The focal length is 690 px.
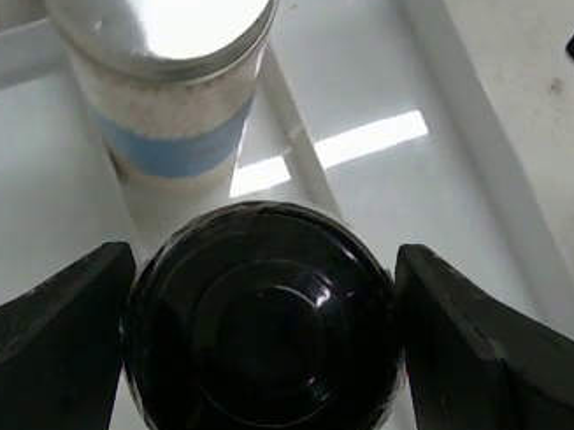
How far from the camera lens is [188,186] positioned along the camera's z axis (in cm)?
27.3

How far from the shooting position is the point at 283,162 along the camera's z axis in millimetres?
311

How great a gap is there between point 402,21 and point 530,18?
7.1 centimetres

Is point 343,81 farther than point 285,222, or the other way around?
point 343,81

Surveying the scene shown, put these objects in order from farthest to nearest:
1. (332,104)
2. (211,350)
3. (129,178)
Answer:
(332,104), (129,178), (211,350)

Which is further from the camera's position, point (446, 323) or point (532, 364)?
point (446, 323)

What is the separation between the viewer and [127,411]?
283 mm

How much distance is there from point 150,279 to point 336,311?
0.037 m

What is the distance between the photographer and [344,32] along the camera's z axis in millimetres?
328

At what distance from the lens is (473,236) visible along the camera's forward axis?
1.042 ft

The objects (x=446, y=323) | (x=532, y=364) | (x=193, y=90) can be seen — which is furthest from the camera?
(x=193, y=90)

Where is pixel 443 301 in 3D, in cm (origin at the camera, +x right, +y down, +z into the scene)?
(2.5, 1.3, 10.9)

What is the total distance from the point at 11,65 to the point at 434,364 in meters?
0.245

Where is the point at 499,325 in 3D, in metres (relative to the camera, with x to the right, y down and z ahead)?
(0.030, 0.015, 0.097)

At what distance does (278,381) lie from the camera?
5.11 inches

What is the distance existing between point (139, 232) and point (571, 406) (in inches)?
9.90

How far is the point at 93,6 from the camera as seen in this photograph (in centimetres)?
15.5

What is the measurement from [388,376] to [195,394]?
37 mm

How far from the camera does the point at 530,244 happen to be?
0.998ft

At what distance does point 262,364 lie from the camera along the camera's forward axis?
0.427ft

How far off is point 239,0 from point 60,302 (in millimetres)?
87

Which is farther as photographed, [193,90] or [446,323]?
[193,90]

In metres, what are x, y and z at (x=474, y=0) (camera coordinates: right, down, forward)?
(0.097, -0.110, 0.346)
